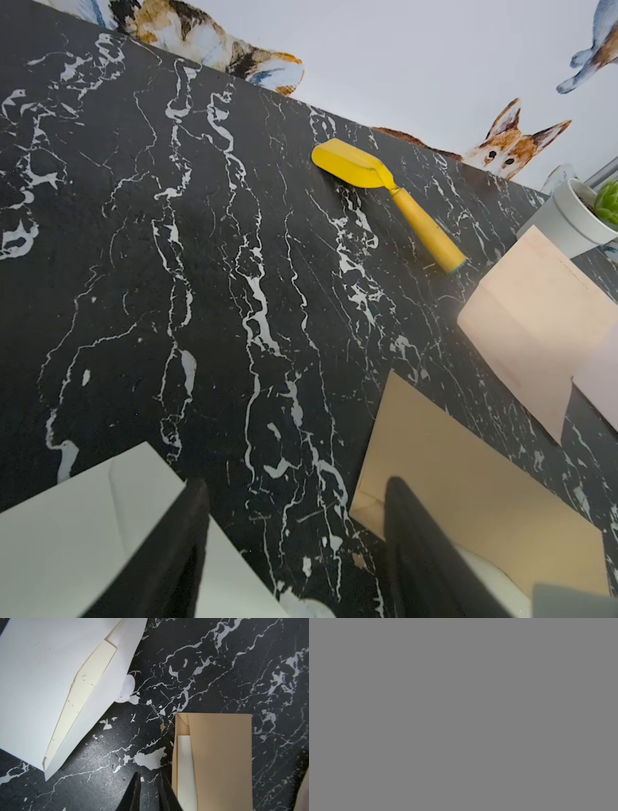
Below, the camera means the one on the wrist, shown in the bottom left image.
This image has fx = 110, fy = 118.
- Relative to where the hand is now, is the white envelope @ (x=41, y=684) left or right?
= left
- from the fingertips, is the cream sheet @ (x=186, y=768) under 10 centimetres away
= Yes.
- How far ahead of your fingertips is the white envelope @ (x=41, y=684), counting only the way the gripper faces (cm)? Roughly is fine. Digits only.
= 5
